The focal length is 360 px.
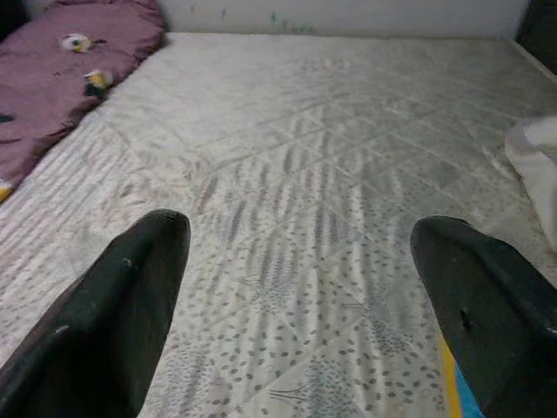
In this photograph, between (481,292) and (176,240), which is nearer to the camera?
(481,292)

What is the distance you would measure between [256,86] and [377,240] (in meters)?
0.596

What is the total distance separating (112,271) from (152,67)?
1.148 meters

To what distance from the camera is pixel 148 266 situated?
0.239 ft

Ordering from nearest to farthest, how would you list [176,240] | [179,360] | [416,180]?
[176,240]
[179,360]
[416,180]

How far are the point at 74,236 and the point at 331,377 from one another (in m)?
0.440

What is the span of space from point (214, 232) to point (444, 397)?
1.210ft

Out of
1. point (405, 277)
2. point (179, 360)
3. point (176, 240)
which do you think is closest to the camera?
point (176, 240)

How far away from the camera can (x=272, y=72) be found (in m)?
1.013

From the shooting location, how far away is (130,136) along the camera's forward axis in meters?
0.776

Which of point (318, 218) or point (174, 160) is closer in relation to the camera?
point (318, 218)

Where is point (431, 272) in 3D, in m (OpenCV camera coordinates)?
(0.040, 0.016, 0.092)

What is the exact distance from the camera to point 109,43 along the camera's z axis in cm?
111.7

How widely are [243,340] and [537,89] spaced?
98.4 centimetres

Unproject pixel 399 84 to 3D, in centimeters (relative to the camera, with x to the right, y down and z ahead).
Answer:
(32.1, -33.7, 94.7)

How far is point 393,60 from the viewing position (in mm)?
1071

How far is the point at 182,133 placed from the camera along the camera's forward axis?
30.65 inches

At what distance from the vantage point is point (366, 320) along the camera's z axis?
0.437 metres

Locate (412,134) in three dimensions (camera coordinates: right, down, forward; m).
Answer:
(0.286, -0.161, 0.762)

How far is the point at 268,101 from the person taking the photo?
0.884 metres

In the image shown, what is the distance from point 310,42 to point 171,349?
1.102 metres

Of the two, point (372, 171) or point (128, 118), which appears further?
point (128, 118)

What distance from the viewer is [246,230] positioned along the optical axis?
554 mm
